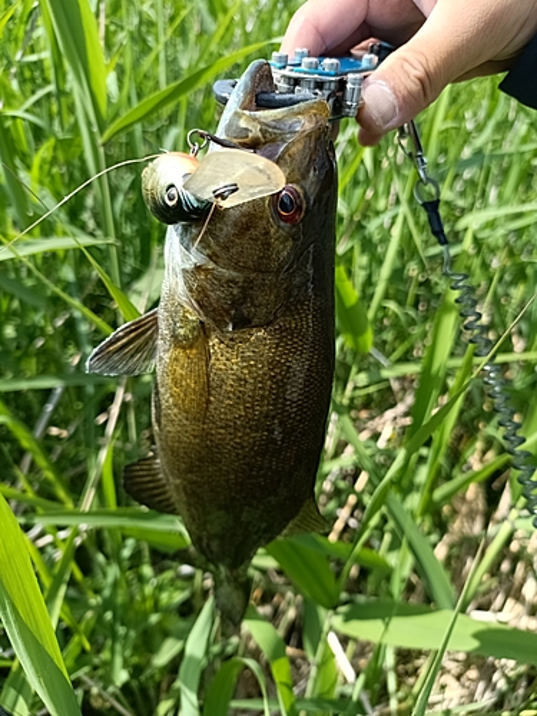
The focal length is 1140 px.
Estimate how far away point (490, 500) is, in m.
1.027
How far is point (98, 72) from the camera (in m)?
0.804
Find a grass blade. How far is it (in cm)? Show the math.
Position in the image: (176, 90)
Edge pixels: (102, 138), (274, 40)
Apparent span = sqrt((274 - 102)**2 + (138 - 40)**2) = 198 px
Real span ~ 14.0 cm
Distance from the camera = focal length * real span / apparent span = 1140 * 14.0 / 198 = 80.6 cm
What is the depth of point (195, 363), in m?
0.713
